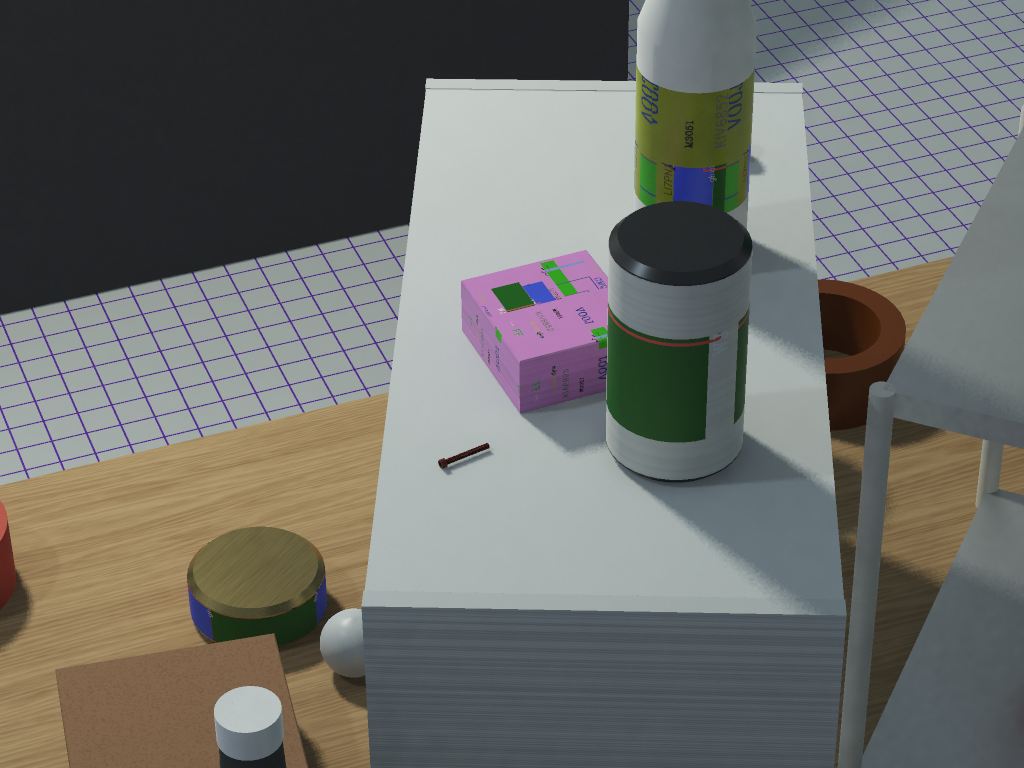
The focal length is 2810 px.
Find the depth of the can at (677,340). Tell me briefly.
1.28 m, roughly.
Need depth of the surface at (289,719) from the camera. Tell me briefly.
The depth is 1.59 m.
Between the bolt at (462,455) and the can at (677,340), what's the distance? Tell me briefly.
I get 0.13 m.
